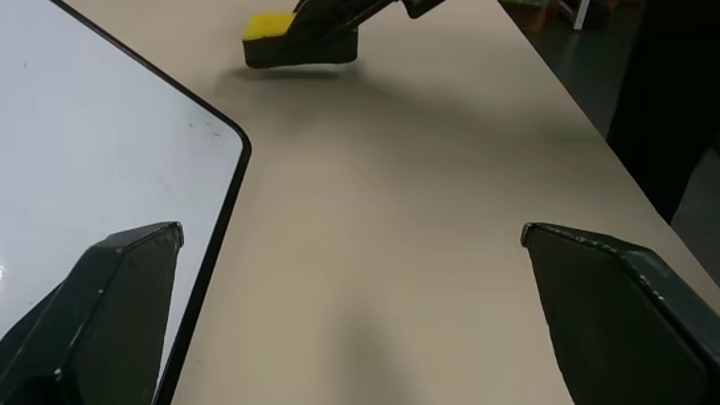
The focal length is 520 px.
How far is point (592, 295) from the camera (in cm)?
8.0
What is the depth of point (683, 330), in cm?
6.3
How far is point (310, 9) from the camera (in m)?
0.283
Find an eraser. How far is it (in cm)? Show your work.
Position in the image: (271, 24)
Edge pixels: (245, 27), (290, 23)
Size in pixels = sqrt((290 - 245)^2 + (27 - 23)^2) = 45 px
Actual size: about 2.8 cm
Depth = focal length * actual size / size in pixels = 520 * 2.8 / 45 = 32.4 cm
